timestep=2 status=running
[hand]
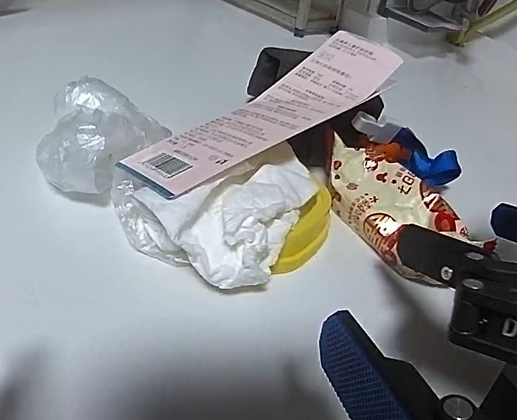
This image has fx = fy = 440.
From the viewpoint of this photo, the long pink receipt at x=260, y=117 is 23.7 cm away.
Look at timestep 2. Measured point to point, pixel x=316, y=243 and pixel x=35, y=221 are 14.2 cm apart.
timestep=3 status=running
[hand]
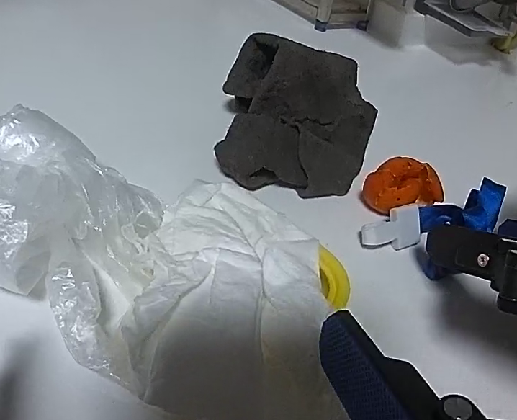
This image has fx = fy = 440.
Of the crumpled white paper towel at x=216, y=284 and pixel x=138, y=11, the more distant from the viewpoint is pixel x=138, y=11.
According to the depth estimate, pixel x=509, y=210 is 28.0 cm from the camera.
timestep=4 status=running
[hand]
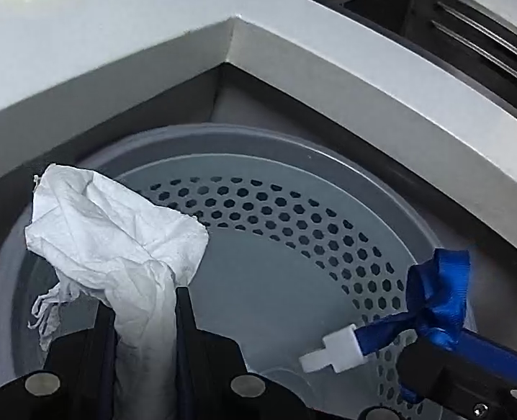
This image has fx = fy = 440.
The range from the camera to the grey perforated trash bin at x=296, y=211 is 33.1 cm.
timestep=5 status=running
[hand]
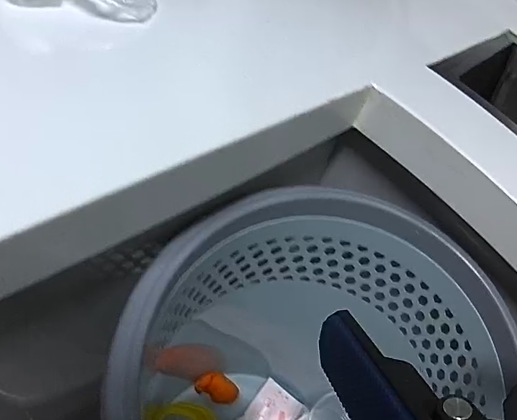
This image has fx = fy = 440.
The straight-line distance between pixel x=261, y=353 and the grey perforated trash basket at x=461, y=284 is 20.4 cm.
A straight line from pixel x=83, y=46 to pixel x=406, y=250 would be 25.9 cm long.
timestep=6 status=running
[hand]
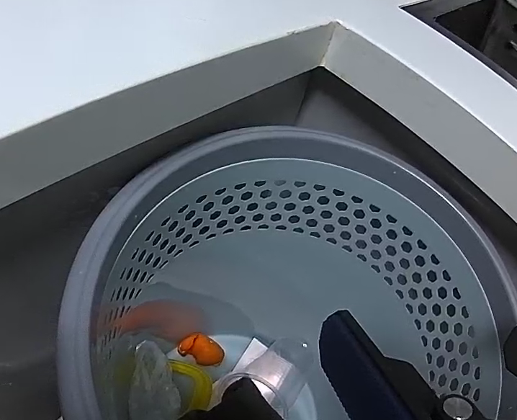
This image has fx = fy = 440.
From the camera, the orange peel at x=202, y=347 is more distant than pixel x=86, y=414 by 26.5 cm.
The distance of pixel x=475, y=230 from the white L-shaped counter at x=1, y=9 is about 32.0 cm.
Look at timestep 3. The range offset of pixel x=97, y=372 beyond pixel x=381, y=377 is 4.9 cm.
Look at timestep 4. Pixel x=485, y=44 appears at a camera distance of 59.7 cm.
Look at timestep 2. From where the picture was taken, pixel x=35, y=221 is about 19.7 cm away.
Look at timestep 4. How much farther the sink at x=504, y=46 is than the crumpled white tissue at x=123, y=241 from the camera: 46.4 cm.
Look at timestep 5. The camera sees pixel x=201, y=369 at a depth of 40.2 cm.
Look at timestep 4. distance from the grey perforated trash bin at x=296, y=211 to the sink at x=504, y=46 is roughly 50.8 cm
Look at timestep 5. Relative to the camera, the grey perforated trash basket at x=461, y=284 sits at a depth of 29.8 cm.
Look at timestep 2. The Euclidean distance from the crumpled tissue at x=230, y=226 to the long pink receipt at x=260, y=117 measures 7.8 cm.
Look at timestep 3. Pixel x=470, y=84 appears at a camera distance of 44.3 cm.
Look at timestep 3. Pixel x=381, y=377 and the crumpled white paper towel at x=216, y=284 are 6.1 cm apart.
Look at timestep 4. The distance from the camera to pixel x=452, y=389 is 13.5 cm.
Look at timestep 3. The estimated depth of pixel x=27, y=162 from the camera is 15.2 cm.
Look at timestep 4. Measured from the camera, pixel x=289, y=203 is 32.8 cm away.
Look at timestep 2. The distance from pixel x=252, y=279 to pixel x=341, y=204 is 8.5 cm.
